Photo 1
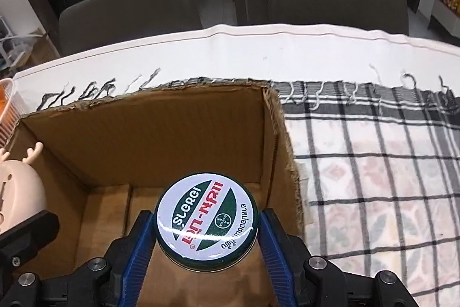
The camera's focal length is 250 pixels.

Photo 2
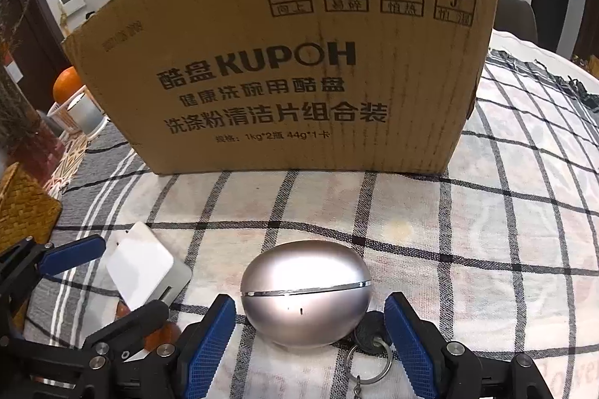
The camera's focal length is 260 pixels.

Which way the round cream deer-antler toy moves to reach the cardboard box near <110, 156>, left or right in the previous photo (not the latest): right.
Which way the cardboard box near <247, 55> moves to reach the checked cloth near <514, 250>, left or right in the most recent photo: right.
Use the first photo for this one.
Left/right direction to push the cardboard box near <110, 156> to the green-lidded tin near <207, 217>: right.
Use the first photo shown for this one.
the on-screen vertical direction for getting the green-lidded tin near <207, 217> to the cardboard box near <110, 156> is up
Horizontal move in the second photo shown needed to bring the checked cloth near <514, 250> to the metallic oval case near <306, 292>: left.
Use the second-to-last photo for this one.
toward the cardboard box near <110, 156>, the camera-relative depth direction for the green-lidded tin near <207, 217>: farther
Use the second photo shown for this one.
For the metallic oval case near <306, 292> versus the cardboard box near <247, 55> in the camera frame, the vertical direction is down.
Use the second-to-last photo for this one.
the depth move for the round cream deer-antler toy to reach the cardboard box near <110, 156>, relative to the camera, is farther
